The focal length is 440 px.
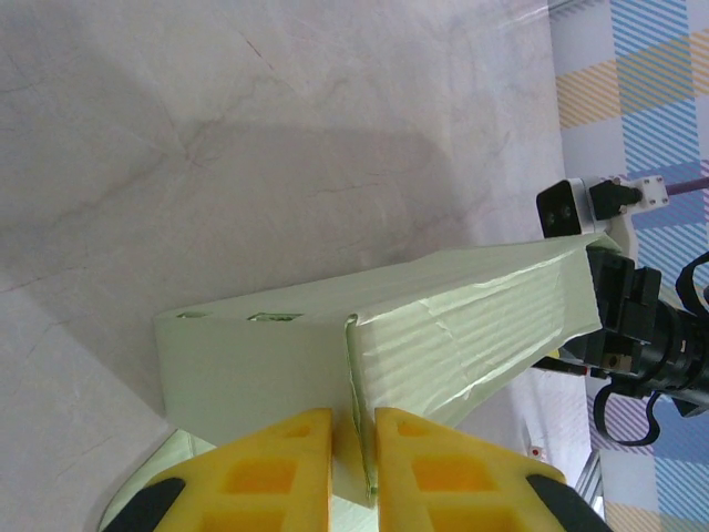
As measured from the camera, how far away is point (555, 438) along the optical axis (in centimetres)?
52.8

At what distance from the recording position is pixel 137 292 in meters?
0.153

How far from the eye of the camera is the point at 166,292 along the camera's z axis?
161 millimetres

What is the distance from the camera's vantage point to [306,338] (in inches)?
3.78

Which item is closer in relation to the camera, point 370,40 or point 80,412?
point 80,412

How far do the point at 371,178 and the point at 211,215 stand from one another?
11.8cm

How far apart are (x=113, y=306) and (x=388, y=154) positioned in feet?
0.633

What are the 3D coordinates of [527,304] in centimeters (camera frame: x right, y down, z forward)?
(6.0, 1.2, 14.5)

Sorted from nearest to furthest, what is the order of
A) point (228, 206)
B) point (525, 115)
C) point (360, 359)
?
point (360, 359) → point (228, 206) → point (525, 115)

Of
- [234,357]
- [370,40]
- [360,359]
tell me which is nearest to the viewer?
[360,359]

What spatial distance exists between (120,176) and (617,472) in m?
0.832

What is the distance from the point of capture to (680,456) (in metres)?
0.641

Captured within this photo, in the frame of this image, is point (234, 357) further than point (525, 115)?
No

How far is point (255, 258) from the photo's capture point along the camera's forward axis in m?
0.194

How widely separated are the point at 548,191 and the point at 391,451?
274 millimetres

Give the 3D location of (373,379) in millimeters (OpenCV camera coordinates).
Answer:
(5, 23, 90)

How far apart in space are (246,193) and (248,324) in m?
0.095

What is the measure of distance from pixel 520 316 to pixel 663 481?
0.738 meters

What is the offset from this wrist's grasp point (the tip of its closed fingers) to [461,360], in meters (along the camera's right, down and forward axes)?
(0.029, -0.010, 0.023)

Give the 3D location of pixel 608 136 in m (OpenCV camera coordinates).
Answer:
(0.404, -0.203, 0.669)

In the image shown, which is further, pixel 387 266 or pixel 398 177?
pixel 398 177

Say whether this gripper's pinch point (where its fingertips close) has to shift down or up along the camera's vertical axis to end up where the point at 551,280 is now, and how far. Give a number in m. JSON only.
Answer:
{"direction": "up", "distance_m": 0.030}

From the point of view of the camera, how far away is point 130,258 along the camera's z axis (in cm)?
15.2

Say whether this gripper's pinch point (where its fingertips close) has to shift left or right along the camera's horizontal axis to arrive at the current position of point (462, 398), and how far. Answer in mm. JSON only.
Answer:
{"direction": "right", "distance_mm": 30}

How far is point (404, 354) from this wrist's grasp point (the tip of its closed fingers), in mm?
20

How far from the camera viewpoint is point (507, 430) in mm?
410

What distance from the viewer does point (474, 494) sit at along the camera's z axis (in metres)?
0.058
